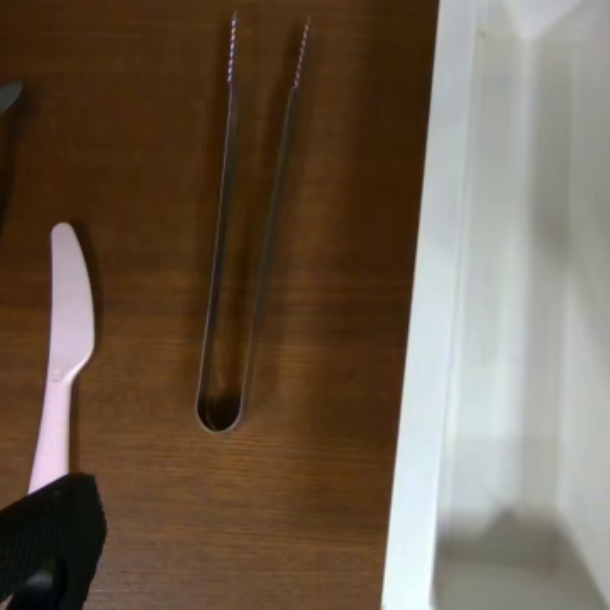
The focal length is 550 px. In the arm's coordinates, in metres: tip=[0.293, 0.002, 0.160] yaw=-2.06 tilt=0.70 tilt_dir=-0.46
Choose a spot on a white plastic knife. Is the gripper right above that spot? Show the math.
White plastic knife: pixel (60, 373)
Going straight down, the gripper lands at: (371, 464)
Gap right in the picture ≈ -0.152 m
Gap up in the picture ≈ 0.041 m
Picture right, in the arm's axes = (cos(yaw), sin(yaw)) = (cos(-2.06), sin(-2.06)) = (-0.470, -0.883)
Picture up, in the arm's axes = (-sin(yaw), cos(yaw)) = (0.883, -0.470)
Move = gap right × picture right + gap up × picture up = -0.152 × (-0.470, -0.883) + 0.041 × (0.883, -0.470) = (0.108, 0.115) m
Goal = tip + move = (0.293, 0.002) + (0.108, 0.115) = (0.401, 0.117) m
Distance to move = √(0.108² + 0.115²) = 0.158 m
Lined up (within 0.02 m)? 0.158 ≥ 0.02, so no
